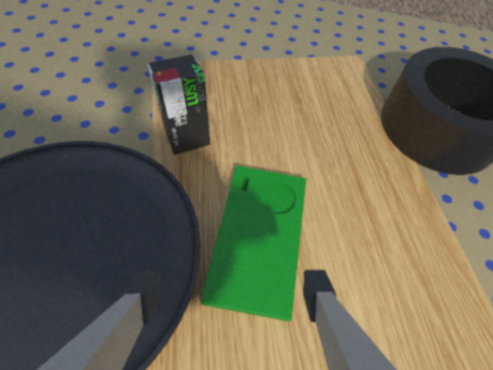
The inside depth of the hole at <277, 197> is 0.3 centimeters.
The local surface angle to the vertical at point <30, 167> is 70°.
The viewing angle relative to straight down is 33°.
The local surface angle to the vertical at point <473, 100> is 0°.
